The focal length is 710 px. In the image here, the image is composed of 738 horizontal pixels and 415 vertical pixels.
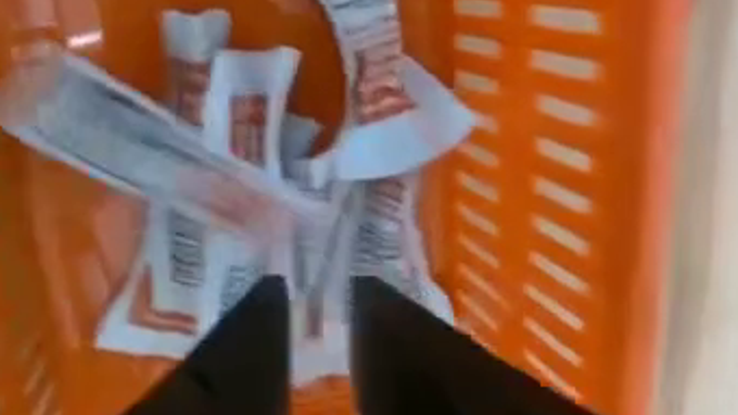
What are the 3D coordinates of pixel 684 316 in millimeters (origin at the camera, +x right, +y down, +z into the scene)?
(74, 26, 183)

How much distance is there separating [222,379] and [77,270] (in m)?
0.08

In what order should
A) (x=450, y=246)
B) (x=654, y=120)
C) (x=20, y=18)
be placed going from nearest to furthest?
(x=654, y=120) → (x=20, y=18) → (x=450, y=246)

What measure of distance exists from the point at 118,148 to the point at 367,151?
0.152 feet

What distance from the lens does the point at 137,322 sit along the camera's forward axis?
5.66 inches

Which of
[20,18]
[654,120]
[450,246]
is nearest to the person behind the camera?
[654,120]

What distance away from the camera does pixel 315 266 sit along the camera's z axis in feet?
0.46

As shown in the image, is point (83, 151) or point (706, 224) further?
point (706, 224)

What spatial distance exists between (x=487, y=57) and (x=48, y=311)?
0.10 metres

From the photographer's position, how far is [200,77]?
126 millimetres

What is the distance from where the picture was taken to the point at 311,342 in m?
0.15

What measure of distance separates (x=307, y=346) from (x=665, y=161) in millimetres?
80

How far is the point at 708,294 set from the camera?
7.18 inches

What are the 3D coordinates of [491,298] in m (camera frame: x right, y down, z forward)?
(0.023, 0.018, 0.146)

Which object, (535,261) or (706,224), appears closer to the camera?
(535,261)

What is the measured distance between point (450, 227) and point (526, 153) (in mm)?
35

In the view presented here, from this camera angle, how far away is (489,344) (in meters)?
0.15

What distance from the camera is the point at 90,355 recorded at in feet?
0.48

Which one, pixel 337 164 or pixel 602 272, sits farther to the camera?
pixel 337 164

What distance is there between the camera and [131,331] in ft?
0.47

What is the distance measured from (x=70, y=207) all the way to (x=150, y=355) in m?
0.04

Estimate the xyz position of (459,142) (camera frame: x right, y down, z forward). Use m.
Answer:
(0.017, -0.013, 0.143)

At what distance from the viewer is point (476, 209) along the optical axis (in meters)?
0.14
